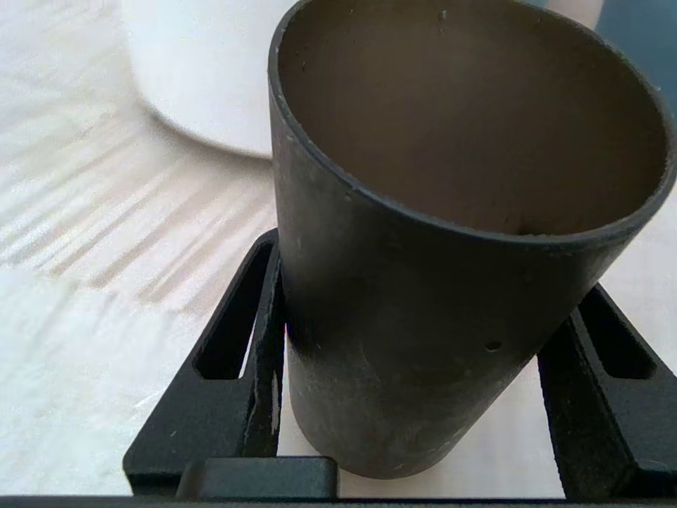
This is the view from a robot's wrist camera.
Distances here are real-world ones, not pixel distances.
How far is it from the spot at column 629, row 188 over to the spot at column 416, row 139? Roughly 7 centimeters.
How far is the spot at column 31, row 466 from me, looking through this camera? Close to 16 centimeters.
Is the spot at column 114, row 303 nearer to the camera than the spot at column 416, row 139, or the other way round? It's the spot at column 416, row 139.
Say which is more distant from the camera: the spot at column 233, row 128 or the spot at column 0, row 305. The spot at column 233, row 128, it's more distant.
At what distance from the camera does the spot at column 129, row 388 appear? Looks like 18 centimeters.
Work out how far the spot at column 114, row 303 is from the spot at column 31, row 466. About 7 centimeters apart.
